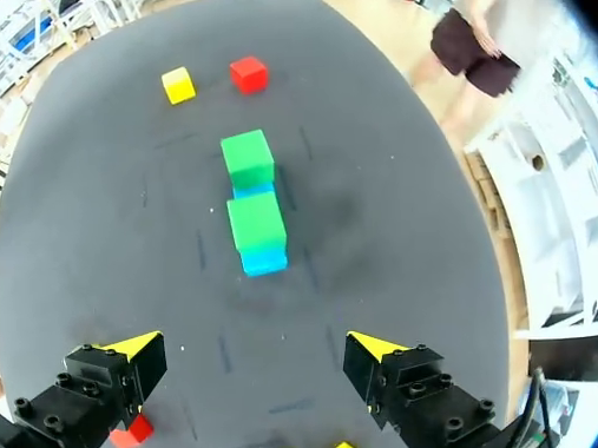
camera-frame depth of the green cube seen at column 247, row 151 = 0.157 meters
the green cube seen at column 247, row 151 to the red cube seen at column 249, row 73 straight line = 0.138 meters
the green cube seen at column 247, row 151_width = 0.030 meters
